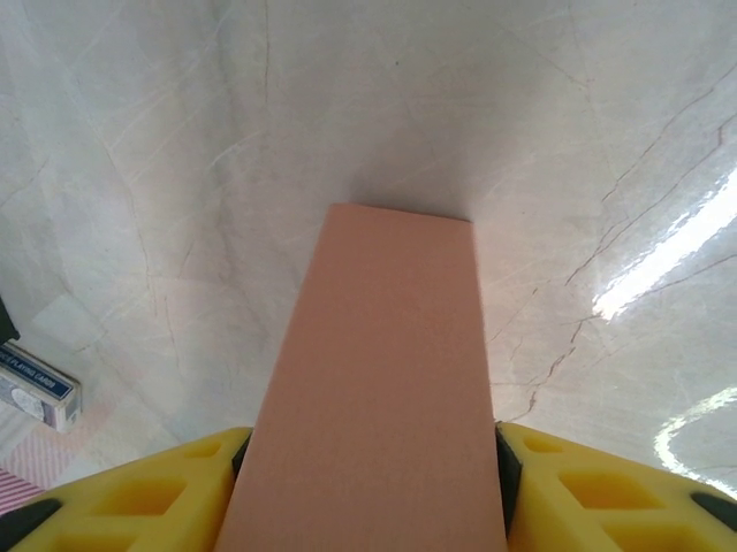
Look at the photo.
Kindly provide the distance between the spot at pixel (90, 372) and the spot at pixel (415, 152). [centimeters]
about 27.3 centimeters
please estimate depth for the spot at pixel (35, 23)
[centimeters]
about 13.0 centimeters
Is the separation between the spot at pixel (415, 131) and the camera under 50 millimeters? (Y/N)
N
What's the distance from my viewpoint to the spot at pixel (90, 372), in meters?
about 0.290 meters
